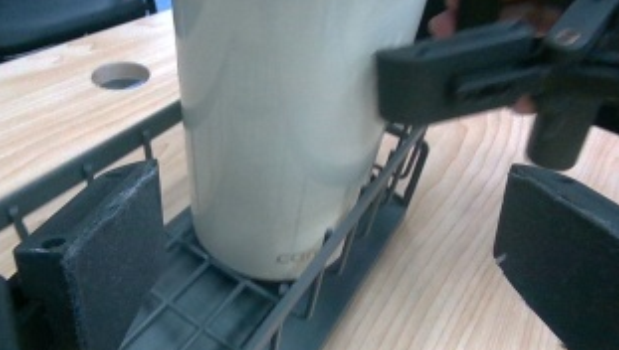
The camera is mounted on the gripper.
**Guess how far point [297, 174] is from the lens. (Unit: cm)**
14.3 cm

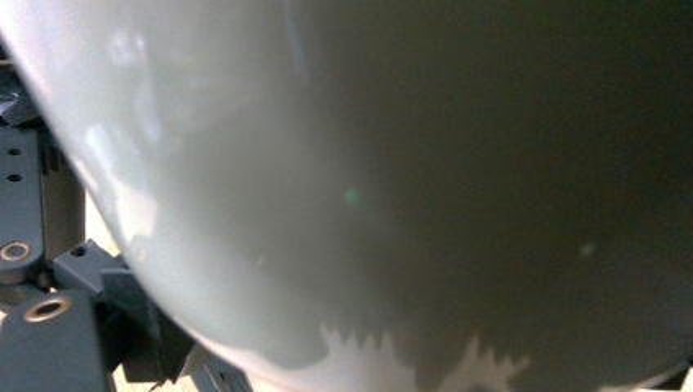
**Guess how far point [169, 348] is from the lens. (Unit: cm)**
7.2 cm

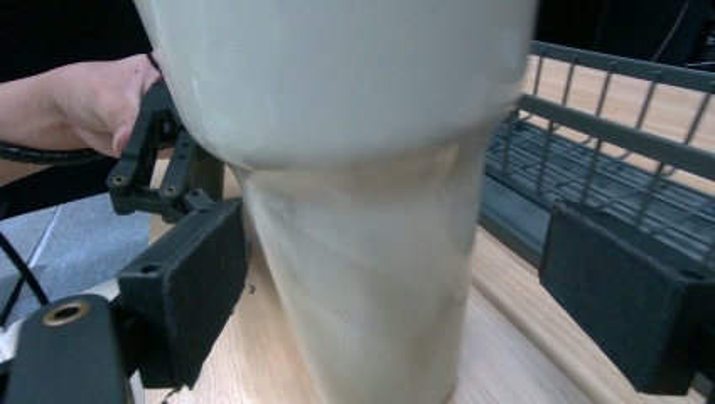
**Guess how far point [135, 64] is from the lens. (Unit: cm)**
23.5 cm

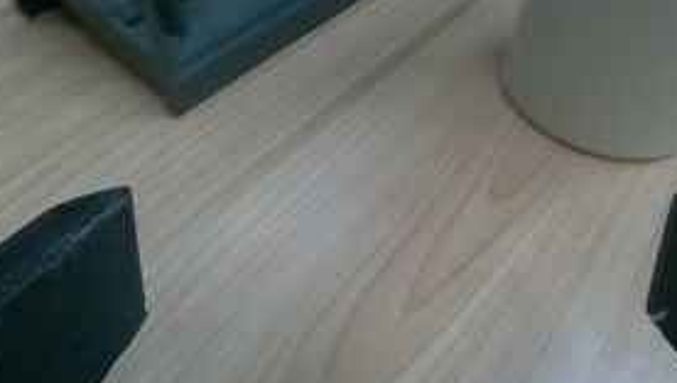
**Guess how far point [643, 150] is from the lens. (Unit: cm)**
18.5 cm

